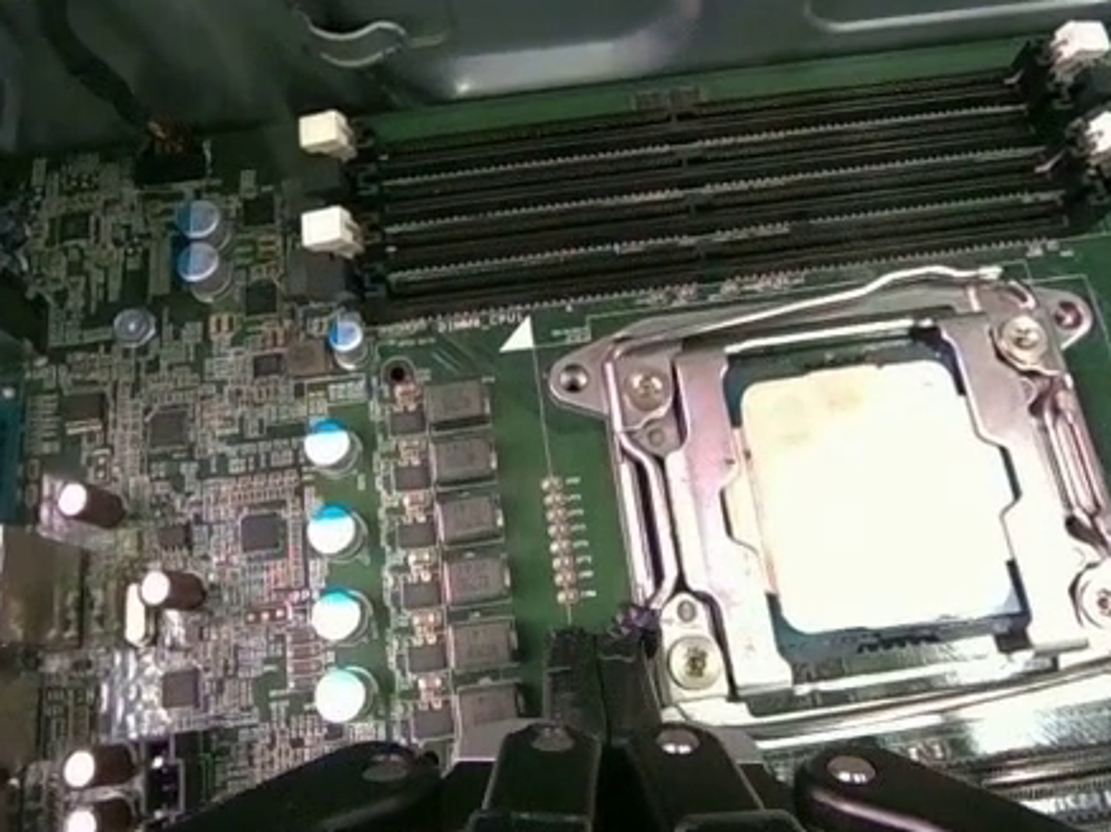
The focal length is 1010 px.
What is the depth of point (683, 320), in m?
0.190
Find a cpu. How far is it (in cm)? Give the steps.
Location: (871, 495)
Edge pixels: (866, 363), (893, 625)
Size in the image = √((893 − 866)² + (625 − 363)²) = 263 px
True size ≈ 4.4 cm
Depth = focal length × true size / size in the image = 1010 × 4.4 / 263 = 16.9 cm
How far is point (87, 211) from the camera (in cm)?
20.3
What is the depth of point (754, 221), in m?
0.197
